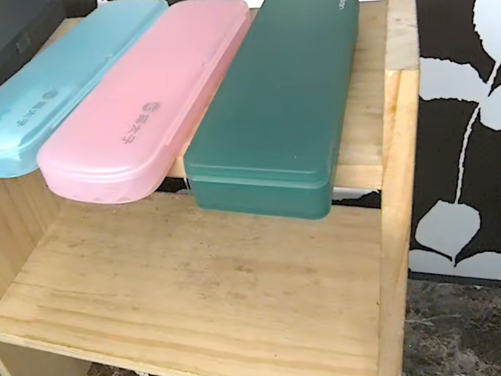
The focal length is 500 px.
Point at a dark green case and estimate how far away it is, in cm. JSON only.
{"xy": [262, 158], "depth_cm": 23.0}
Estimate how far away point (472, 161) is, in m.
0.611
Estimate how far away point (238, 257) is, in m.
0.504
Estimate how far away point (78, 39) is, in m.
0.402
